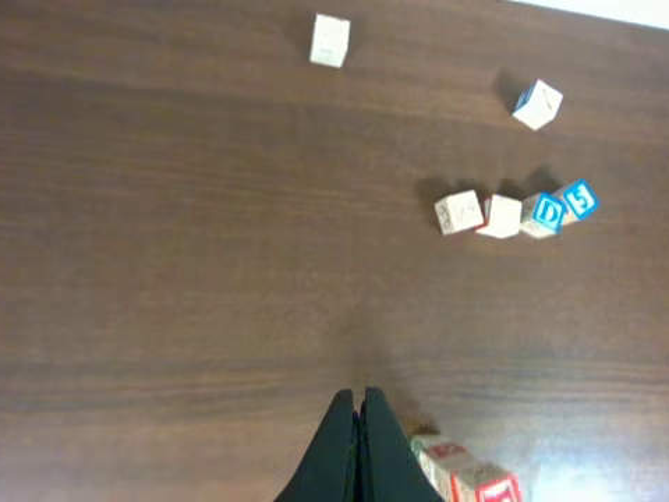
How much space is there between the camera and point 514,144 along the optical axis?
1.486ft

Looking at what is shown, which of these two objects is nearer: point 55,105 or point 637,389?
point 55,105

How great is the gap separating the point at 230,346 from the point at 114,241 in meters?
0.13

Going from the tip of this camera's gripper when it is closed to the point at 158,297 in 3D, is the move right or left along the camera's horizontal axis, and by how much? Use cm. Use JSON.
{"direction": "left", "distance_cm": 14.8}

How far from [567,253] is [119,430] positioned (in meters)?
0.43

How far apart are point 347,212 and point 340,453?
1.157 ft

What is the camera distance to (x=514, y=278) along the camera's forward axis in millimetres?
430

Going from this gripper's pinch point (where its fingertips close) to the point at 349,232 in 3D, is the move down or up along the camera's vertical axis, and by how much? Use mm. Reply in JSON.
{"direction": "up", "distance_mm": 51}

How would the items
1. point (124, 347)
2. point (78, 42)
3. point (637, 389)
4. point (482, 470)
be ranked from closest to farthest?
point (482, 470), point (124, 347), point (78, 42), point (637, 389)

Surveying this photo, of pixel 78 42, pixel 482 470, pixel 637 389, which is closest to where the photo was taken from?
pixel 482 470

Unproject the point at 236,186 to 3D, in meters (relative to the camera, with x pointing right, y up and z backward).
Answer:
(-0.085, 0.057, -0.401)

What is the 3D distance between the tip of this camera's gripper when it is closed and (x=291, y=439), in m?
0.31

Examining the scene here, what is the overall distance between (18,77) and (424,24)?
36.9 cm

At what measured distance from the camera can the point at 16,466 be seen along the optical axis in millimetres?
343

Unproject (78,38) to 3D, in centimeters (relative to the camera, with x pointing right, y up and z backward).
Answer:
(-21.8, 18.2, -40.0)

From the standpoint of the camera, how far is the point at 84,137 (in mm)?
387

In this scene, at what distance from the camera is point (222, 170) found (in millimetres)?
401

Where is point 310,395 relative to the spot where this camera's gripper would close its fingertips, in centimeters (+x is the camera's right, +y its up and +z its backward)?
(-2.5, -8.7, -28.8)

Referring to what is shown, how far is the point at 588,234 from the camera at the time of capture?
451 millimetres

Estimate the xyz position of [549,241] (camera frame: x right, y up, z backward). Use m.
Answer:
(0.218, 0.009, -0.442)

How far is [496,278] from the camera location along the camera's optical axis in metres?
0.43

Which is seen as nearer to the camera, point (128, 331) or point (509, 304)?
point (128, 331)

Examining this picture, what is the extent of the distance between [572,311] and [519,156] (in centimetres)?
16.5

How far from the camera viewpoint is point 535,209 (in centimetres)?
41.1

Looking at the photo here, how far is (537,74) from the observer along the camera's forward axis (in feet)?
1.54

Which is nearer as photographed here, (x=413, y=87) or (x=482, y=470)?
(x=482, y=470)

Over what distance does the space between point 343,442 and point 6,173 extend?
1.349 feet
